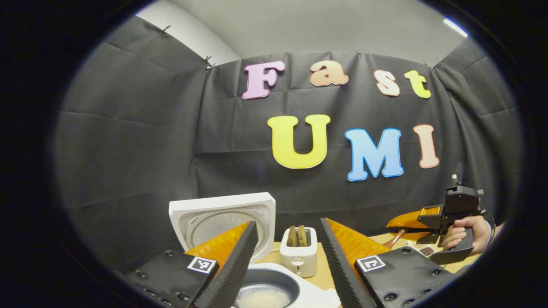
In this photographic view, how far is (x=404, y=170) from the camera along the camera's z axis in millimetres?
680

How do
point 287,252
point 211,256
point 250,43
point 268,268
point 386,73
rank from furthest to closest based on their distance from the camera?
point 250,43 → point 386,73 → point 287,252 → point 268,268 → point 211,256

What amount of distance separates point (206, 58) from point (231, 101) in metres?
0.66

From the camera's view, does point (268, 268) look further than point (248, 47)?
No

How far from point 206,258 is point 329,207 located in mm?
849

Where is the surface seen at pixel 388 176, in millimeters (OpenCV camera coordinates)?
(653, 148, 718)

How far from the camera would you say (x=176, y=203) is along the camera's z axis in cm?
26.5

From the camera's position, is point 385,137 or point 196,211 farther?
point 385,137

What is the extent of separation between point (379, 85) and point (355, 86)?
6.94 inches

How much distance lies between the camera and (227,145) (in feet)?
3.10

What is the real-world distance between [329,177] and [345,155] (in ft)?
0.55

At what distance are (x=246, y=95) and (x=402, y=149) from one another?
1.07 m

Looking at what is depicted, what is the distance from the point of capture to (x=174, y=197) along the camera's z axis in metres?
0.75

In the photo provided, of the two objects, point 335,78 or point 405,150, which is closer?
point 405,150

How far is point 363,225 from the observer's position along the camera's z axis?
0.73 m

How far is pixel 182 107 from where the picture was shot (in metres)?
0.87

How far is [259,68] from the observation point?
3.274ft

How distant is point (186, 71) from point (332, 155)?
118.1 centimetres

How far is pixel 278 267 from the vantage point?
1.101 feet

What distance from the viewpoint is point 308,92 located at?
0.90 m

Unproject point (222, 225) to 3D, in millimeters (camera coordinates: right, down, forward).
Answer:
(-123, 187, 319)

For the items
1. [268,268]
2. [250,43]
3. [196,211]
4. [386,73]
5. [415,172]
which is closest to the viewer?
[196,211]

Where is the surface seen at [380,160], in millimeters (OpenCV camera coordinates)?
(601, 40, 745)
